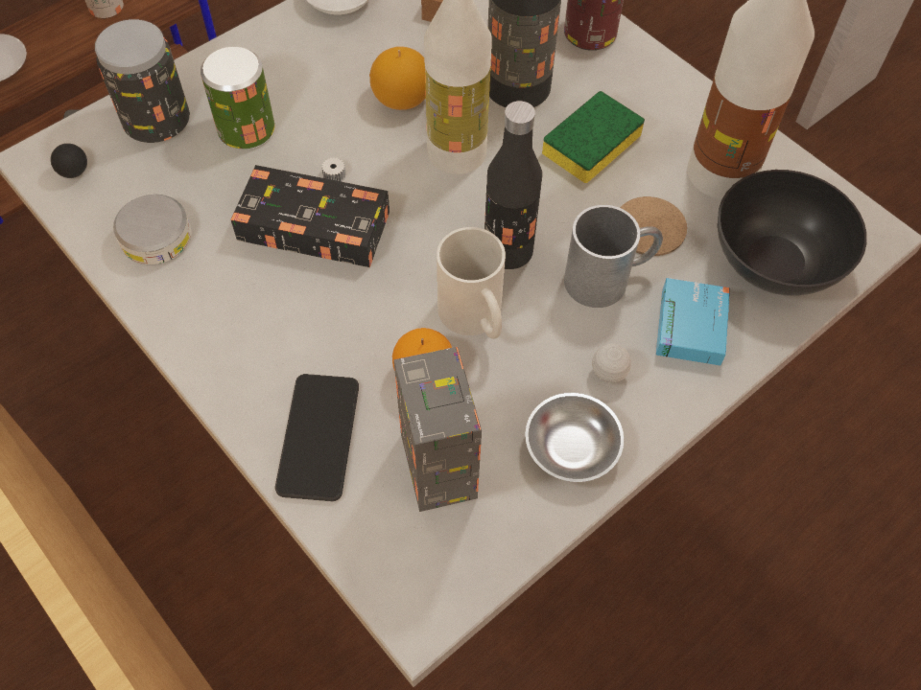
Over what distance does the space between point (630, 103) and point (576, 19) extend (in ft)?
0.450

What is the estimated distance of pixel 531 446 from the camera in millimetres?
1044

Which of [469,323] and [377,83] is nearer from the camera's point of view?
[469,323]

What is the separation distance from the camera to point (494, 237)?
1.076 meters

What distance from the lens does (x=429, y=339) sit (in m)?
1.062

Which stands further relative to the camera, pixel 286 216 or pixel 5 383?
pixel 5 383

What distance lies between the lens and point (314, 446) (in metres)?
1.055

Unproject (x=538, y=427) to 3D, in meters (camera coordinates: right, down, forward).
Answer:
(0.083, 0.089, 1.065)

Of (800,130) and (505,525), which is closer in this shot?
(505,525)

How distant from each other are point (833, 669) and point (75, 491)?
1.420m

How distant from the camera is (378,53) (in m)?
1.368

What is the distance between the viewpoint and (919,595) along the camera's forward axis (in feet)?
5.936

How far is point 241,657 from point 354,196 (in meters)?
0.947

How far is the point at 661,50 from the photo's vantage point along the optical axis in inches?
54.19

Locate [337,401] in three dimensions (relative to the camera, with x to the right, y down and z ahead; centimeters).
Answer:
(-13.4, 6.1, 108.3)

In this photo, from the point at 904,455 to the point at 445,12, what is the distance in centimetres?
137.2

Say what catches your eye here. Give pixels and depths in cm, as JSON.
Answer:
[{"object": "mug", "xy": [470, 296], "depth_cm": 106.8}]

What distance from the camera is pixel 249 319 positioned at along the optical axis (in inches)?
45.08
